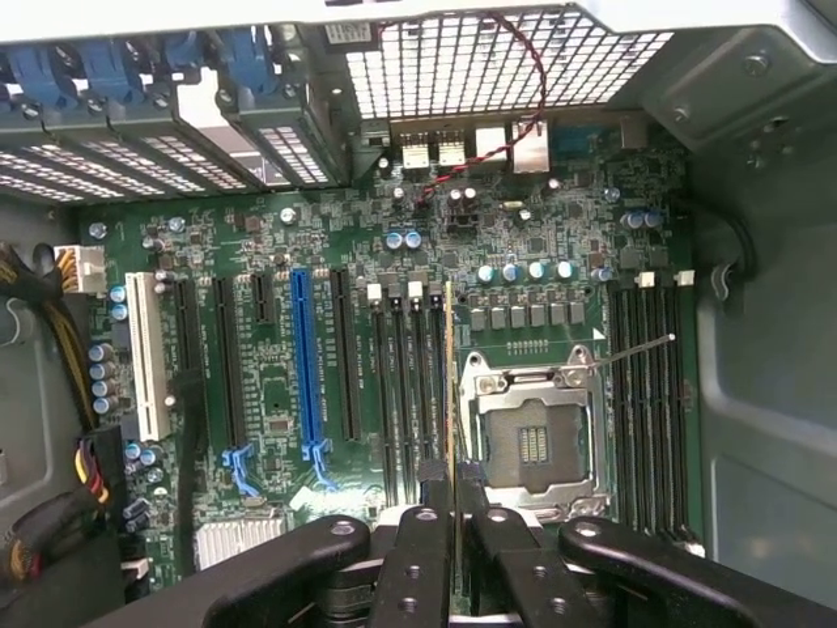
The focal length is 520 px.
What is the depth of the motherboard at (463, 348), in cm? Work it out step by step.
True size ≈ 31.8 cm
Edges: (98, 387), (693, 325)
Apparent size = √((693 − 98)² + (387 − 325)²) = 598 px
Depth = focal length × true size ÷ apparent size = 520 × 31.8 ÷ 598 = 27.7 cm
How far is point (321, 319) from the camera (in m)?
0.275
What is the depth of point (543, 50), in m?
0.178
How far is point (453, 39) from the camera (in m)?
0.167
